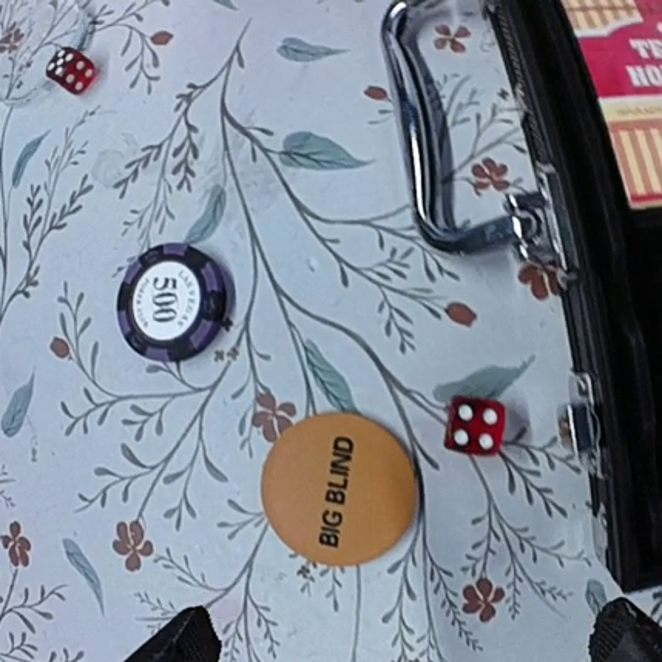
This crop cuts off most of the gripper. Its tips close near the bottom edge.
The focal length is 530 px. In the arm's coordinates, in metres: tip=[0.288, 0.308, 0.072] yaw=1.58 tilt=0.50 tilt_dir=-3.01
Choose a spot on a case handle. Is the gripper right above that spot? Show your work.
Case handle: pixel (422, 124)
Spot straight below the gripper: (419, 547)
Gap right in the image: about 0.005 m
Gap up in the image: about 0.133 m
Image right, in the arm's axes = (cos(yaw), sin(yaw)) = (cos(1.58), sin(1.58)) = (-0.009, 1.000)
Image up, in the arm's axes = (-sin(yaw), cos(yaw)) = (-1.000, -0.009)
Move = gap right * image right + gap up * image up = 0.005 * (-0.009, 1.000) + 0.133 * (-1.000, -0.009) = (-0.133, 0.004) m
Goal = tip + move = (0.288, 0.308) + (-0.133, 0.004) = (0.155, 0.312) m
Length of the move = sqrt((-0.133)^2 + 0.004^2) = 0.133 m
Lined up (within 0.02 m)? 0.133 >= 0.02, so no
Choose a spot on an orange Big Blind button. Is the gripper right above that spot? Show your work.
Orange Big Blind button: pixel (340, 482)
Spot straight below the gripper: (419, 547)
Gap right in the image: about -0.023 m
Gap up in the image: about 0.022 m
Image right, in the arm's axes = (cos(yaw), sin(yaw)) = (cos(1.58), sin(1.58)) = (-0.009, 1.000)
Image up, in the arm's axes = (-sin(yaw), cos(yaw)) = (-1.000, -0.009)
Move = gap right * image right + gap up * image up = -0.023 * (-0.009, 1.000) + 0.022 * (-1.000, -0.009) = (-0.022, -0.023) m
Goal = tip + move = (0.288, 0.308) + (-0.022, -0.023) = (0.266, 0.285) m
Length of the move = sqrt((-0.022)^2 + (-0.023)^2) = 0.032 m
Lined up (within 0.02 m)? 0.032 >= 0.02, so no
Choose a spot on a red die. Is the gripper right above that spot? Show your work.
Red die: pixel (477, 420)
Spot straight below the gripper: (419, 547)
Gap right in the image: about 0.017 m
Gap up in the image: about 0.041 m
Image right, in the arm's axes = (cos(yaw), sin(yaw)) = (cos(1.58), sin(1.58)) = (-0.009, 1.000)
Image up, in the arm's axes = (-sin(yaw), cos(yaw)) = (-1.000, -0.009)
Move = gap right * image right + gap up * image up = 0.017 * (-0.009, 1.000) + 0.041 * (-1.000, -0.009) = (-0.041, 0.017) m
Goal = tip + move = (0.288, 0.308) + (-0.041, 0.017) = (0.247, 0.325) m
Length of the move = sqrt((-0.041)^2 + 0.017^2) = 0.044 m
Lined up (within 0.02 m)? 0.044 >= 0.02, so no
